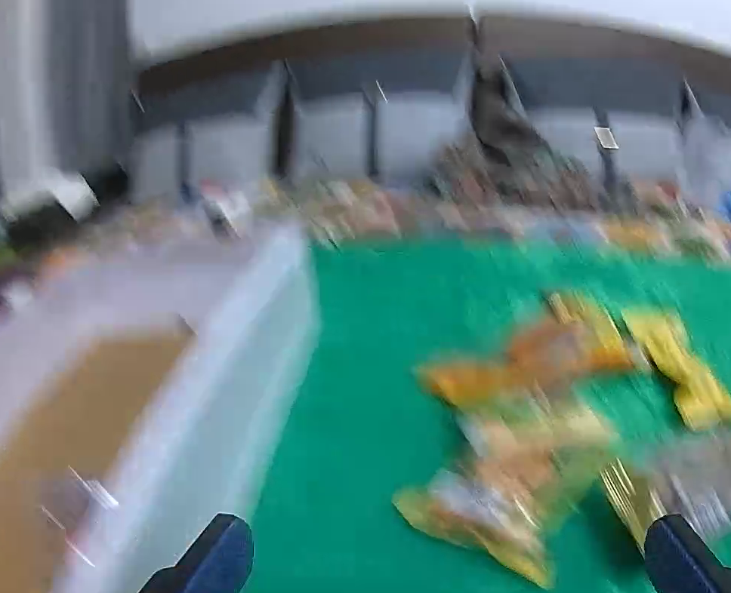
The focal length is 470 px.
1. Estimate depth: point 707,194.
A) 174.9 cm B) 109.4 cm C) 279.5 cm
B
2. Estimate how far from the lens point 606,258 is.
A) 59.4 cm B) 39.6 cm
A
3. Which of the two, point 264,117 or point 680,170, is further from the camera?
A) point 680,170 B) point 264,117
B
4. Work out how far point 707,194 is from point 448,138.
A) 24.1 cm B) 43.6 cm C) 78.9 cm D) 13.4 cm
C
